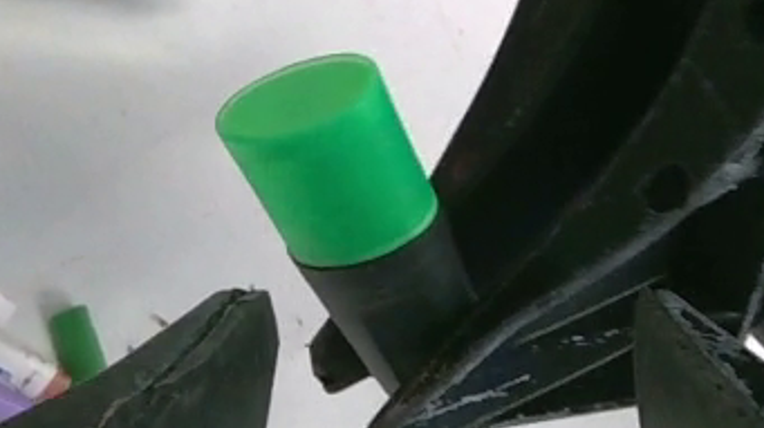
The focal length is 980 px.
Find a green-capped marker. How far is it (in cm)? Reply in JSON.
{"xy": [312, 133], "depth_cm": 14.7}
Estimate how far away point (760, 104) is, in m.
0.160
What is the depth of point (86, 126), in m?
0.345
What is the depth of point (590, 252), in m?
0.178
